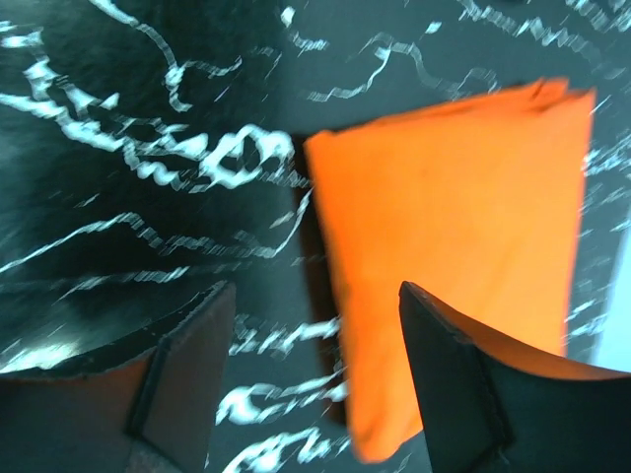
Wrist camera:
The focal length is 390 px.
- closer: the spot at pixel (194, 273) or the spot at pixel (126, 176): spot at pixel (126, 176)
- closer: the spot at pixel (164, 222) or the spot at pixel (601, 247): spot at pixel (164, 222)
- closer: the spot at pixel (593, 308) or the spot at pixel (499, 14): spot at pixel (499, 14)
- the spot at pixel (189, 212) z-depth (inches): 6.4
- 3D distance between the spot at pixel (593, 308) and the spot at pixel (189, 212) (inches): 20.4
